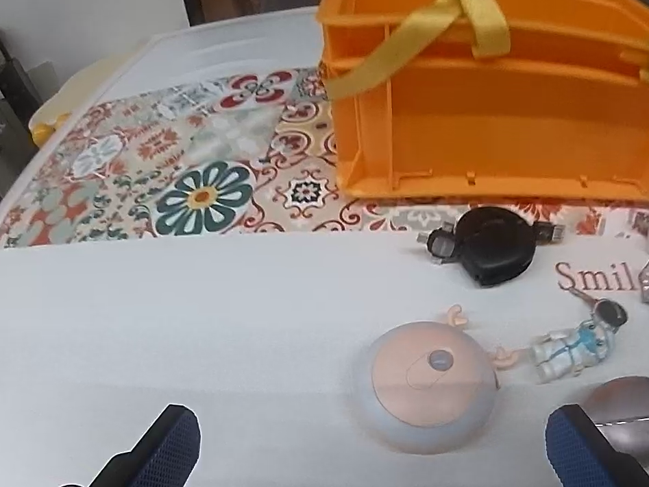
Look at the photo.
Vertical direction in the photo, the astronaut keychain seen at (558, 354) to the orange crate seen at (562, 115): up.
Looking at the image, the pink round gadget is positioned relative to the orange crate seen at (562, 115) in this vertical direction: down.
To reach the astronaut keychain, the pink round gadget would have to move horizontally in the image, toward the right.
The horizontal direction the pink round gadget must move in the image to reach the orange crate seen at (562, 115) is right.
